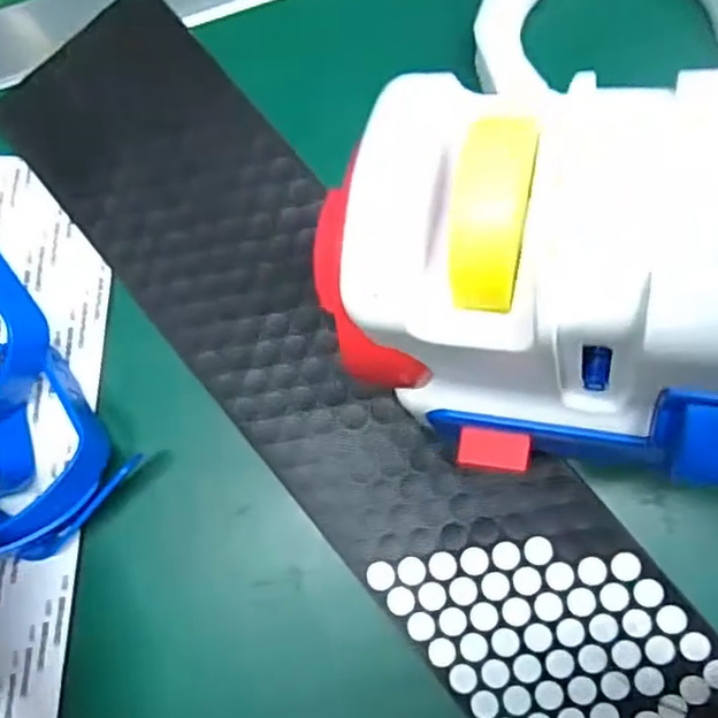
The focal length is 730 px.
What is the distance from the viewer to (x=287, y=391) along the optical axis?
0.32m

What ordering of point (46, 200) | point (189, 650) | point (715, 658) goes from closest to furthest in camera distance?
point (715, 658) < point (189, 650) < point (46, 200)

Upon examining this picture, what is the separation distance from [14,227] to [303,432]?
0.569 feet

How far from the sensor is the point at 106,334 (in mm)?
343

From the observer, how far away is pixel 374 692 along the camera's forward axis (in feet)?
1.01

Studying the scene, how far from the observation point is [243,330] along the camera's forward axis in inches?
13.25

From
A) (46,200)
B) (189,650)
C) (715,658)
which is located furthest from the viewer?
(46,200)

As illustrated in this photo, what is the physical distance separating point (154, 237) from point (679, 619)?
284 mm

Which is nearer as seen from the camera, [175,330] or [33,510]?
[33,510]

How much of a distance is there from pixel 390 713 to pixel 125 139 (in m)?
0.29

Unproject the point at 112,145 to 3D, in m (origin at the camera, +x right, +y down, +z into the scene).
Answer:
(-0.117, -0.100, 0.349)

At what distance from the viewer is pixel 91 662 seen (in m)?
0.32

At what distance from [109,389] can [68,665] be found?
5.02 inches

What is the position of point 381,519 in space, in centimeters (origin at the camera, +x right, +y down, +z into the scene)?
(1.0, 7.0, 31.4)

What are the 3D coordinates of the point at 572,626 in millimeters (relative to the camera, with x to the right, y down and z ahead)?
(90, 112, 299)

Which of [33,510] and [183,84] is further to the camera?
[183,84]

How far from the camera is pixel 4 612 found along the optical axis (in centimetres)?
32.8

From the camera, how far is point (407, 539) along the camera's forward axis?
0.31 metres

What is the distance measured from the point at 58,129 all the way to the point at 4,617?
23.0 cm

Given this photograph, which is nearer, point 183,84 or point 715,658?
point 715,658

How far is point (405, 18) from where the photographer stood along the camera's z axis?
0.40m

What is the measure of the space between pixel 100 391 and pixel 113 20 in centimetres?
17.9

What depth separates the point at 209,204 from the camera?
0.35 m
